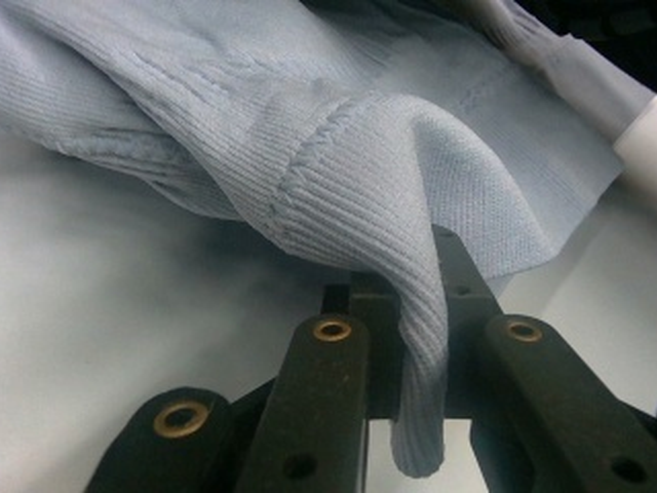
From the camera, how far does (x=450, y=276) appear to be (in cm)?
9.0

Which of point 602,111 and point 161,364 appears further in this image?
point 602,111

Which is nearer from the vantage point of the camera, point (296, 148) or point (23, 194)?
point (296, 148)

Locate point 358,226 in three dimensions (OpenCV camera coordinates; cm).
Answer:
(0.6, -0.4, 8.5)

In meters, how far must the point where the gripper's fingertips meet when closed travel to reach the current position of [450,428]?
0.047

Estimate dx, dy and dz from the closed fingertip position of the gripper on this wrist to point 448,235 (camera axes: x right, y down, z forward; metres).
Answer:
(0.014, -0.010, 0.001)

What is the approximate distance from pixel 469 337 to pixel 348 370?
2.9 centimetres

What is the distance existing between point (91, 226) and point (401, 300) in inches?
4.00

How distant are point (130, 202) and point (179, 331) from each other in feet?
0.153

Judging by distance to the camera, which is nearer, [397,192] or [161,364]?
[397,192]

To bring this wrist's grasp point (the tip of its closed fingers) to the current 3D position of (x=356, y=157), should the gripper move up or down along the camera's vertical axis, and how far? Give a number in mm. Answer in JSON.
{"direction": "up", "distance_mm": 25}

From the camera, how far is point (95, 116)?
10.1 centimetres

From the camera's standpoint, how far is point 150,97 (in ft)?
0.317

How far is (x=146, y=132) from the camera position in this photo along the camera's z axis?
103 millimetres

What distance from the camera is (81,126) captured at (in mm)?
101

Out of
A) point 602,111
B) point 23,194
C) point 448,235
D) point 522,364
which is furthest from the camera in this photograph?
point 602,111

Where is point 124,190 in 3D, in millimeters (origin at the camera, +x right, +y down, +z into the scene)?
(-65, -18, 147)

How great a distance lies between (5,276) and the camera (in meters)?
0.126

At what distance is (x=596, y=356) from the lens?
155mm

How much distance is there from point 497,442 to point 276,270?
88 millimetres

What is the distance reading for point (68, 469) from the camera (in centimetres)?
10.7

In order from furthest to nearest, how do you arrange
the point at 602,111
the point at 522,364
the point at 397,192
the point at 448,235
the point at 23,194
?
the point at 602,111
the point at 23,194
the point at 448,235
the point at 397,192
the point at 522,364

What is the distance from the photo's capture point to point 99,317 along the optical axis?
0.411 ft

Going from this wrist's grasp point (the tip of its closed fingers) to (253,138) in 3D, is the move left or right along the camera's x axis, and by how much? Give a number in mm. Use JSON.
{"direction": "left", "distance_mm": 33}

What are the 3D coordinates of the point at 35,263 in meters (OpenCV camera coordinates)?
(-0.081, 0.005, 0.129)

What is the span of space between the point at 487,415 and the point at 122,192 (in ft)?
0.416

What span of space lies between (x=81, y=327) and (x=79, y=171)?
53mm
